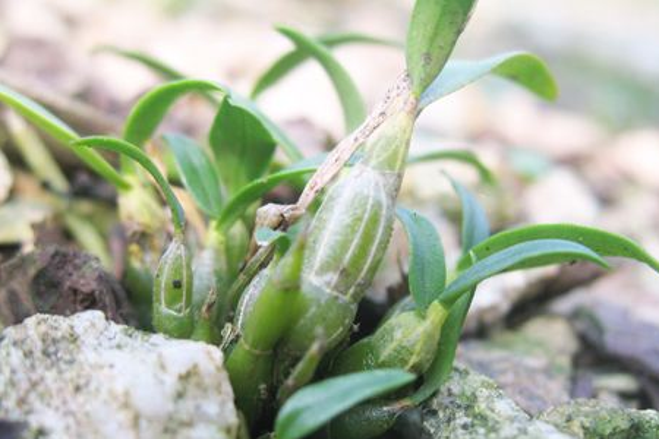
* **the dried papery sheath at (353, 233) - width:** 0.008 meters
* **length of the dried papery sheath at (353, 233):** 0.032 meters
